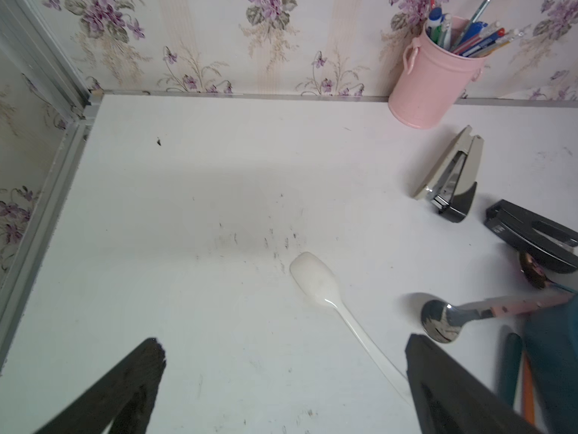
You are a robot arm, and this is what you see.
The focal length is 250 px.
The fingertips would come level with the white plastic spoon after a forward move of 6 in.
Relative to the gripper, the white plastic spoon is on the right.
